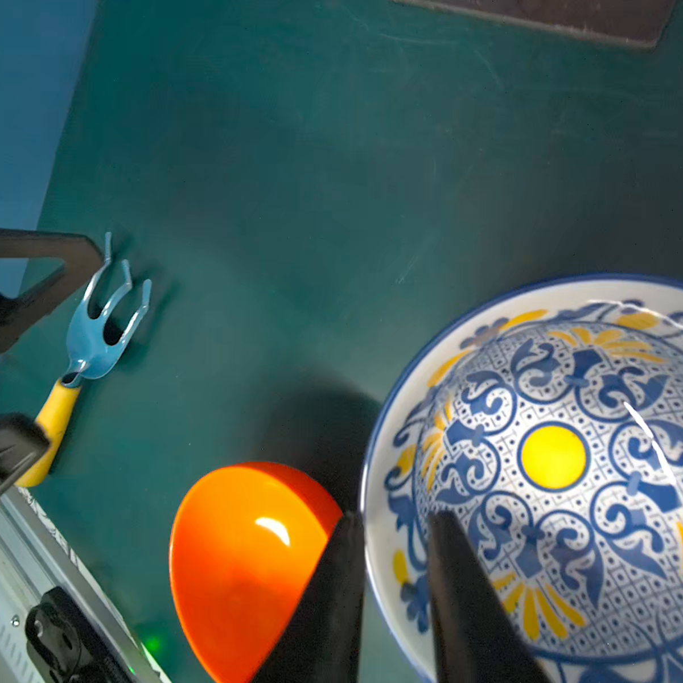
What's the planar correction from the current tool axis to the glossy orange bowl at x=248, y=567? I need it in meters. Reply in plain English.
The sideways and vertical offset from the gripper's axis to the glossy orange bowl at x=248, y=567 is 0.089 meters left and 0.140 meters down.
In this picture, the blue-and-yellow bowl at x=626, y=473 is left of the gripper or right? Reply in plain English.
Relative to the end effector, the blue-and-yellow bowl at x=626, y=473 falls on the right.
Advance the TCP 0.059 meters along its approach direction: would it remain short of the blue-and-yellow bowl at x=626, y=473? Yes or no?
No.
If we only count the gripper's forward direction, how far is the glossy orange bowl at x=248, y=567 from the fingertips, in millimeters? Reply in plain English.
The fingertips would draw even with the glossy orange bowl at x=248, y=567 after a forward move of 86 millimeters.
